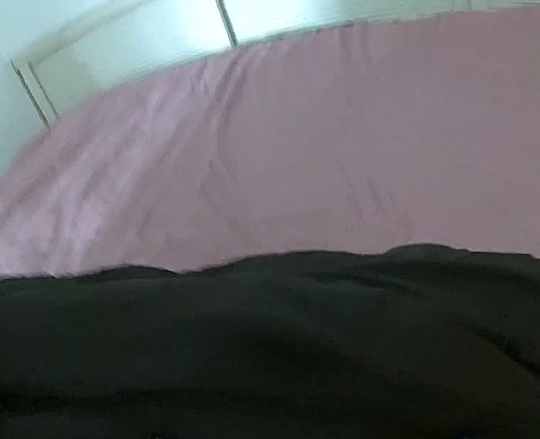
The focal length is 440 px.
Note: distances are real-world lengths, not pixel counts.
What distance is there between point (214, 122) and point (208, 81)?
0.742ft

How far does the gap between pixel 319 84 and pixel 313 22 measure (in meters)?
0.570

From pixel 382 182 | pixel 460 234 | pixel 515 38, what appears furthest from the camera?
pixel 515 38

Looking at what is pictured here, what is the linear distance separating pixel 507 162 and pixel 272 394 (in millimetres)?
388

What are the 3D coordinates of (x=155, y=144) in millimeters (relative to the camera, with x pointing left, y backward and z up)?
(205, -760, 141)

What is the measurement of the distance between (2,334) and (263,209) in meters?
0.377

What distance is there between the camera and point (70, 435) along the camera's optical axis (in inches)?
5.30

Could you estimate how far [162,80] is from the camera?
3.442 feet

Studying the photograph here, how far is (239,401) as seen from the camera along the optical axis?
0.127 meters

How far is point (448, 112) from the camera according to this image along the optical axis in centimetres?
51.7

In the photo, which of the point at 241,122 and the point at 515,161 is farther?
the point at 241,122

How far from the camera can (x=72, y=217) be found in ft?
2.125

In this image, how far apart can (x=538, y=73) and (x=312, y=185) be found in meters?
0.373

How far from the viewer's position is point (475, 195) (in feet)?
1.306

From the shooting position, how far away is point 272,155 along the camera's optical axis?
59.8 cm

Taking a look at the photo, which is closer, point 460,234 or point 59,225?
point 460,234

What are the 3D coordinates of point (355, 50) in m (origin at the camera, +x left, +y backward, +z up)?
(-0.148, -0.759, 0.322)

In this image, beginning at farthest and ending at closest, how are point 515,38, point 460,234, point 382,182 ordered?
point 515,38 → point 382,182 → point 460,234

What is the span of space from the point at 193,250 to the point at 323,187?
0.168m

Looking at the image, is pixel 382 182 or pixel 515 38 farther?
pixel 515 38

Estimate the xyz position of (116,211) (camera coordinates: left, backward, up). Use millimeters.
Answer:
(230, -626, 20)

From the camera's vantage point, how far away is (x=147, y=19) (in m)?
1.217

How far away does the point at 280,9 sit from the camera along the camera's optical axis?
115.5cm
